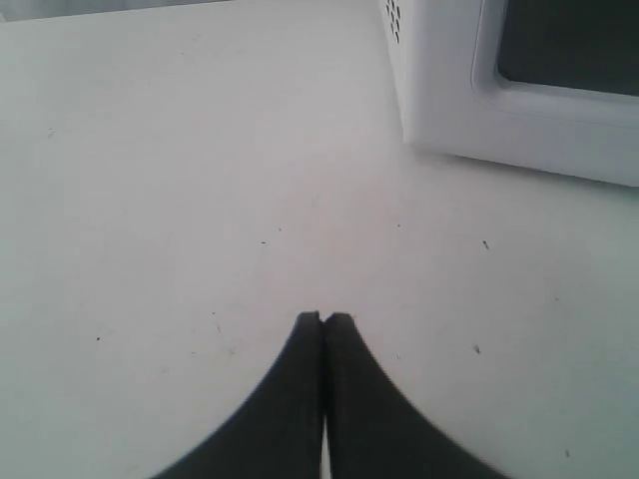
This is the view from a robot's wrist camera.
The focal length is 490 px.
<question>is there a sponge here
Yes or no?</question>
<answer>no</answer>
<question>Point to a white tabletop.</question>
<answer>(151, 150)</answer>
